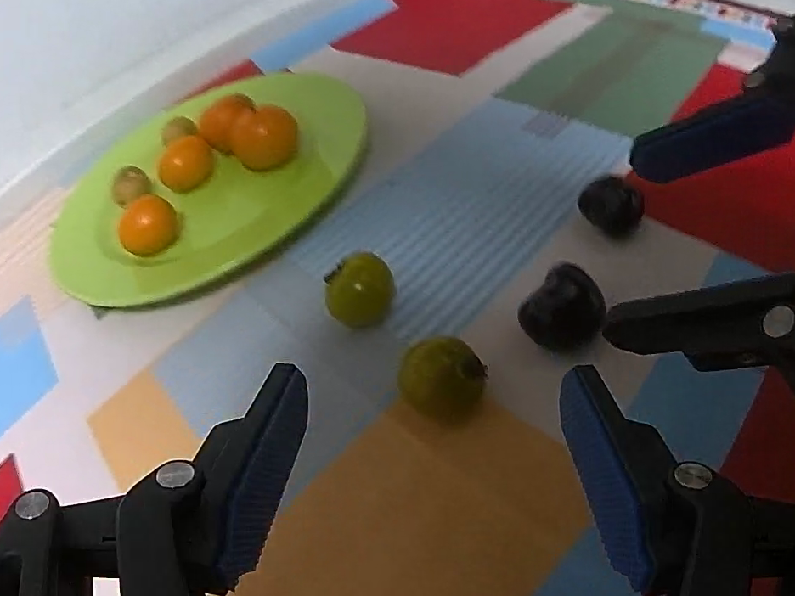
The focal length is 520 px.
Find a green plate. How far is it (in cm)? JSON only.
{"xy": [238, 214], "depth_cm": 27.2}
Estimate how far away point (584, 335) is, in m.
0.17
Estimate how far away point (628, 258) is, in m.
0.21
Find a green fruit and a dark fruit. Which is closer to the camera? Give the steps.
Green fruit: pixel (361, 287), depth ~ 19.6 cm
Dark fruit: pixel (564, 314), depth ~ 17.0 cm
Depths: 17.0 < 19.6
Answer: dark fruit
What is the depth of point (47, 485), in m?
0.17
